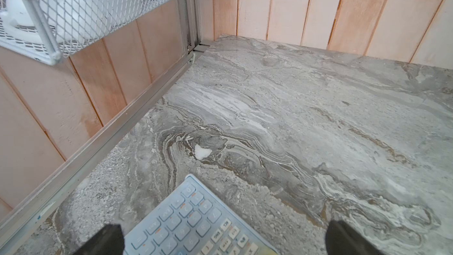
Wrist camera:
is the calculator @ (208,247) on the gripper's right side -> no
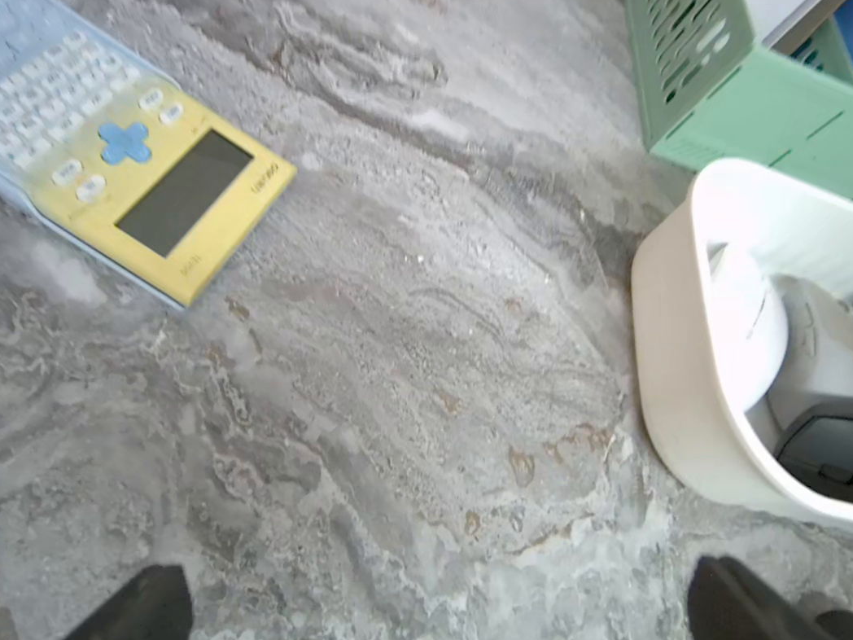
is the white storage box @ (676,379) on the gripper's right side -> yes
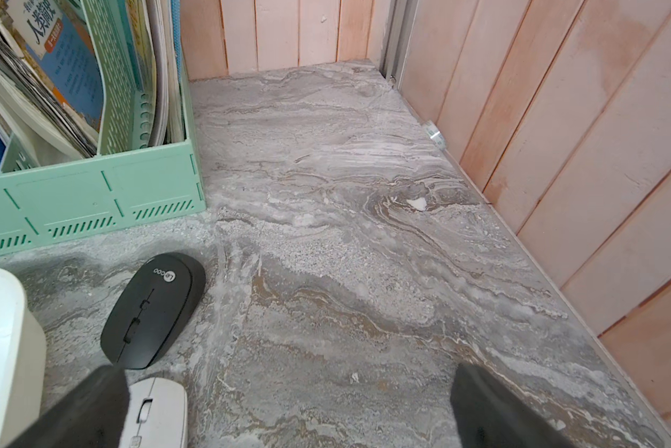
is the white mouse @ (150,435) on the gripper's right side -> no
